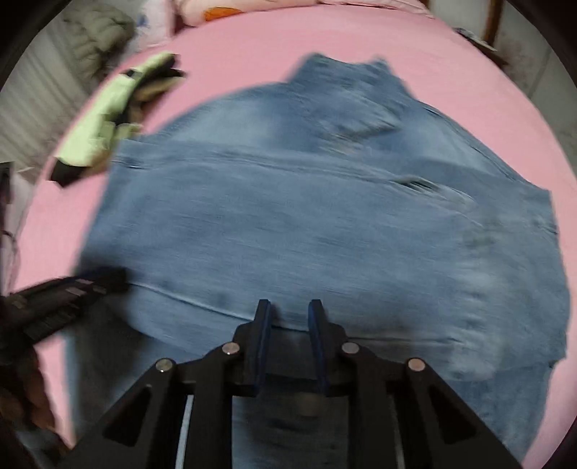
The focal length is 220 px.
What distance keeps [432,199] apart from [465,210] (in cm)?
3.3

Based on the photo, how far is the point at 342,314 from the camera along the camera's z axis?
0.413 ft

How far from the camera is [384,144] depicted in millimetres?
171

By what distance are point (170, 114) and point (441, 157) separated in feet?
1.152

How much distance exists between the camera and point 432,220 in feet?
0.458

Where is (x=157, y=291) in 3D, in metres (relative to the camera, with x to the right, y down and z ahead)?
(-0.096, 0.032, 0.139)

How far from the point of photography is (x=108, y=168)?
0.222 m

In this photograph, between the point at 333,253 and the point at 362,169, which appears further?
the point at 362,169

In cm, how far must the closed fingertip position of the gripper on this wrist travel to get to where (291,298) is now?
0.7

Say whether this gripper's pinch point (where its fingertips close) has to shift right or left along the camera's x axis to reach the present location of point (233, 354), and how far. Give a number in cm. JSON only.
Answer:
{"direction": "left", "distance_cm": 2.2}

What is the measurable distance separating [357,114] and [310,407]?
0.246 metres

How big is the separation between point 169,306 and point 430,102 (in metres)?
0.358

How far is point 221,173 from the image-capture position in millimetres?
180

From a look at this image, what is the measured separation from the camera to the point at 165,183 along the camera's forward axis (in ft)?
0.610

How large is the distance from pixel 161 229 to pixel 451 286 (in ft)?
0.746

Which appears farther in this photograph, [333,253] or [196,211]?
[196,211]

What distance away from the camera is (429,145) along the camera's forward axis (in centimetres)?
16.6

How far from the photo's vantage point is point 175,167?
193 mm

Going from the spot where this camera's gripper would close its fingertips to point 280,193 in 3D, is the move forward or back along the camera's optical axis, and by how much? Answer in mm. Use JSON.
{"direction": "forward", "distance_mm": 34}

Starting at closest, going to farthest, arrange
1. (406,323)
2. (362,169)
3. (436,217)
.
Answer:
1. (406,323)
2. (436,217)
3. (362,169)

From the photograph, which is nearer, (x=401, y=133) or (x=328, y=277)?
(x=328, y=277)

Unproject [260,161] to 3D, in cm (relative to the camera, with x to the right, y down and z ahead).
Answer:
(-2.5, -7.4, 17.9)

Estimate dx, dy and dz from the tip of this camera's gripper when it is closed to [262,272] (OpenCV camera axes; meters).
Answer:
(-0.018, -0.021, 0.012)

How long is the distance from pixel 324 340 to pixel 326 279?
0.178 feet

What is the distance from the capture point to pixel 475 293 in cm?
11.6

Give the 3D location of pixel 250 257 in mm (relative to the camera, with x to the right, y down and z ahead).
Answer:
(-26, 6, 146)

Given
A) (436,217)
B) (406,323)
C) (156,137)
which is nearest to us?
(406,323)
